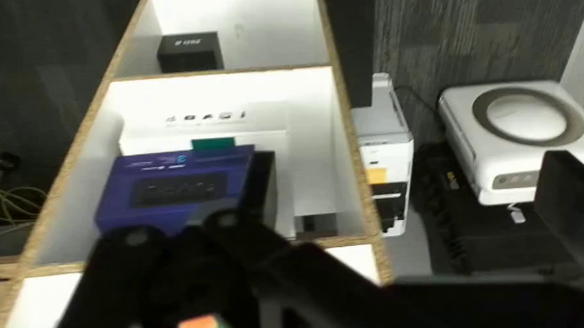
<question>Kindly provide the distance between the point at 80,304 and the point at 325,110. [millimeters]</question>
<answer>~519mm</answer>
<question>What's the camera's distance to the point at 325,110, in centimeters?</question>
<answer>~59.4cm</answer>
